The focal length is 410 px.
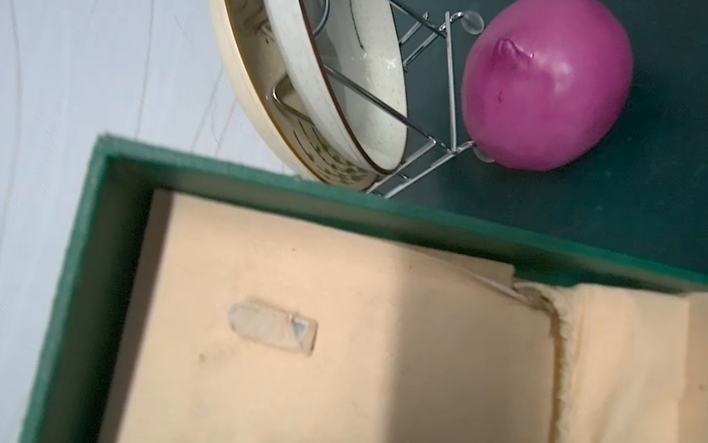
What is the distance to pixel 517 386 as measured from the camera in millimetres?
106

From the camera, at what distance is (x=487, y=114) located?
18.5cm

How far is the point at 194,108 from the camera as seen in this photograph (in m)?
0.420

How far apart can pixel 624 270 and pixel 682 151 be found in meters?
0.104

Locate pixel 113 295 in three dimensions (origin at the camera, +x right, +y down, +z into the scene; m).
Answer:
(-0.052, 0.015, 0.091)

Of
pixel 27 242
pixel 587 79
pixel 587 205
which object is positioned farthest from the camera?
pixel 27 242

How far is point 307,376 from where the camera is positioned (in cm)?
9.7

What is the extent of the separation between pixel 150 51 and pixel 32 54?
0.088m

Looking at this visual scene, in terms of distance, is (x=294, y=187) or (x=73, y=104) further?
(x=73, y=104)

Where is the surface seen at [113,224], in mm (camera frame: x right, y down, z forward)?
(-50, 1, 89)

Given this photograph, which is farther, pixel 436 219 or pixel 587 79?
pixel 587 79

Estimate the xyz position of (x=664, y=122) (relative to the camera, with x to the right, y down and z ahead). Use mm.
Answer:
(146, -43, 186)

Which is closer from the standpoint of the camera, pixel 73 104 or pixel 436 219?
pixel 436 219

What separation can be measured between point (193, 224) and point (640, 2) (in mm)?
244

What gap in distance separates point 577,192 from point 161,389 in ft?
0.684

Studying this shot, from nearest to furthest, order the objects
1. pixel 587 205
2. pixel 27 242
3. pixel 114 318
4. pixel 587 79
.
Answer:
pixel 114 318 → pixel 587 79 → pixel 587 205 → pixel 27 242

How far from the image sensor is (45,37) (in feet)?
1.197

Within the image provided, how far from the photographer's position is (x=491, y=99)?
0.596 ft

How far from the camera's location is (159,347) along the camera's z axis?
9.5 cm

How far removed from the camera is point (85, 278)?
0.270 feet

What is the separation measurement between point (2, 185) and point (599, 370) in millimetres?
399

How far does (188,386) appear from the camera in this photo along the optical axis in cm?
9.3

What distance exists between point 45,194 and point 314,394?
0.336m
